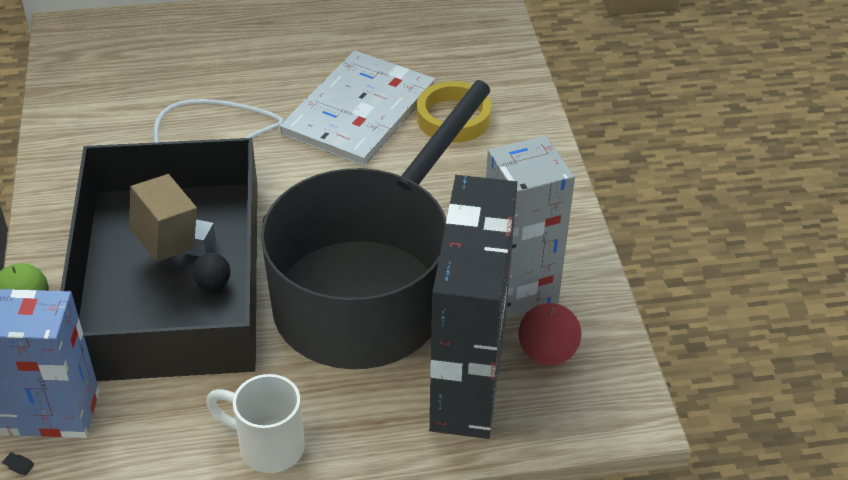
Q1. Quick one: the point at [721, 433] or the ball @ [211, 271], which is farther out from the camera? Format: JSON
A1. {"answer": "point at [721, 433]"}

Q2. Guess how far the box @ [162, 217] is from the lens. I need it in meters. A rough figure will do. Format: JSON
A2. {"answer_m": 1.4}

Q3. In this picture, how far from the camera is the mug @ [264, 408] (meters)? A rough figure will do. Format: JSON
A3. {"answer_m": 1.3}

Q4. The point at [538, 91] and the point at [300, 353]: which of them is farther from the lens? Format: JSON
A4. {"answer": "point at [538, 91]"}

